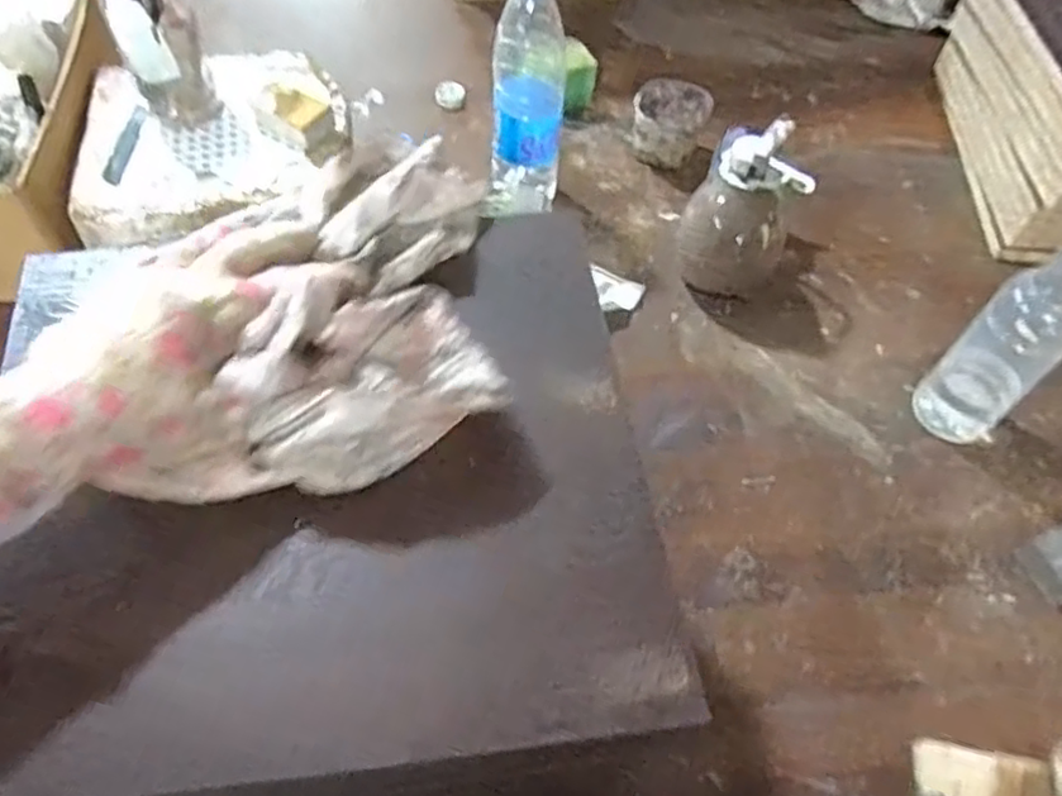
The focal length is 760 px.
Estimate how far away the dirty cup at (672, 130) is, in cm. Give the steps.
Opposite edges: (672, 78), (672, 171)
Physical size ≈ 9.6 cm
Size in pixels = 171 − 78 = 93 px
Distance from the camera = focal length × physical size / size in pixels = 760 × 9.6 / 93 = 78.5 cm
